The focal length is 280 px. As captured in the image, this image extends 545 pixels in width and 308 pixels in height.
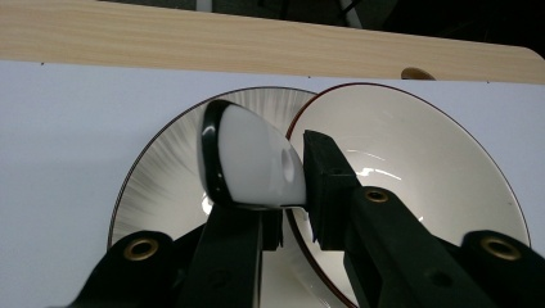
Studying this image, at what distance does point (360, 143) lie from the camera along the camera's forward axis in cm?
16.6

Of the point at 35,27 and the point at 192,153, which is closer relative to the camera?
the point at 192,153

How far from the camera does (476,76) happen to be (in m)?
0.348

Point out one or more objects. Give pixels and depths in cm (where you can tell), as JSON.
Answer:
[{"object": "cream bowl", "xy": [411, 154], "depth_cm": 16.2}, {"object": "white ceramic soup spoon", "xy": [255, 161]}, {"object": "grey-streaked plate", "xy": [161, 186], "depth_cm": 15.1}]

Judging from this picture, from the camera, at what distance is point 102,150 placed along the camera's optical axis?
17.1cm

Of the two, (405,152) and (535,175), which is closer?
(405,152)

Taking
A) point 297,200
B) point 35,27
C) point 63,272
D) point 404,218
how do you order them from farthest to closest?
point 35,27 > point 63,272 > point 297,200 > point 404,218

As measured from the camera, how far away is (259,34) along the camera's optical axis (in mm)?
290

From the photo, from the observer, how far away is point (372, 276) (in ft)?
0.224

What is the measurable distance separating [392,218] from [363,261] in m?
0.015

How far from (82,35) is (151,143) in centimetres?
16.6

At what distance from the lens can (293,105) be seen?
0.191 meters

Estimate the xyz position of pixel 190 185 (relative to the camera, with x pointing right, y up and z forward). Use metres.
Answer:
(-0.048, -0.018, 0.164)

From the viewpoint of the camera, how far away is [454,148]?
148 mm

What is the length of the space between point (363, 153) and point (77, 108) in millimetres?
186

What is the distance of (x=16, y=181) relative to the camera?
15.2 cm

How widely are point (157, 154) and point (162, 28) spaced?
0.556ft

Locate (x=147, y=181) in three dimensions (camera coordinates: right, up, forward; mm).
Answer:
(-65, -14, 144)
